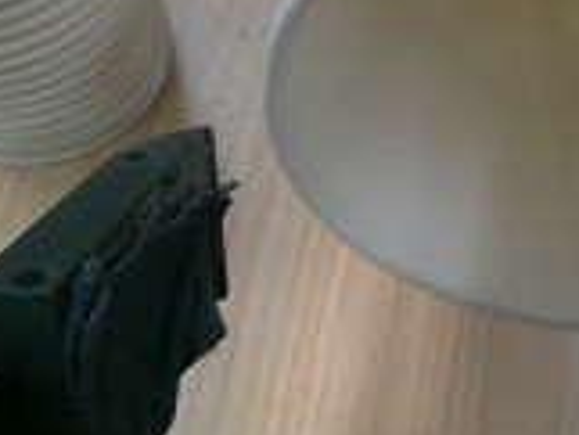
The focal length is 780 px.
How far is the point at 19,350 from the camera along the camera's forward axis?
0.071 meters

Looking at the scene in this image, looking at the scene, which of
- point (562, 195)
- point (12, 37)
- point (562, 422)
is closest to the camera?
point (562, 195)

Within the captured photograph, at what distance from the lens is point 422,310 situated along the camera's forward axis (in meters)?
0.207

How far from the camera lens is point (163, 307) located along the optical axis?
0.277ft

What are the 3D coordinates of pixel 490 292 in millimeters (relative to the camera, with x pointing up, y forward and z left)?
(-9, 92, -24)

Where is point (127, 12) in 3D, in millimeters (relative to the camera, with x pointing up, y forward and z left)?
(48, 191, 37)

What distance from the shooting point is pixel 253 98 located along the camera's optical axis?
0.753ft

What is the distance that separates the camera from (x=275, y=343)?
0.205 meters

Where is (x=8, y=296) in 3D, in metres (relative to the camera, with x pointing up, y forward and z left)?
(-0.006, 0.070, 0.022)

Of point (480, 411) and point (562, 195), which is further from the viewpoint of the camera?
point (480, 411)

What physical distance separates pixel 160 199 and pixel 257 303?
126mm

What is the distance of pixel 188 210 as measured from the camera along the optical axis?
0.286 feet

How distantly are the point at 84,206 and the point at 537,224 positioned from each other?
0.166 ft

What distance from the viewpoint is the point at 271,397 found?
7.89 inches

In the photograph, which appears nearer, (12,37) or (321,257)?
(12,37)

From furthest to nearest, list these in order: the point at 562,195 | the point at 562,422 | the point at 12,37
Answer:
the point at 562,422 > the point at 12,37 > the point at 562,195

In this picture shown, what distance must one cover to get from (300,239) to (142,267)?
0.136 meters

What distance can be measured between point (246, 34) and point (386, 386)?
0.111 meters

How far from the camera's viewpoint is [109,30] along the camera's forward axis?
0.617 feet

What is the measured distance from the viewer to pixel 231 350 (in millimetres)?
205

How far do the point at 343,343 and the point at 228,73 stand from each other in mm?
85
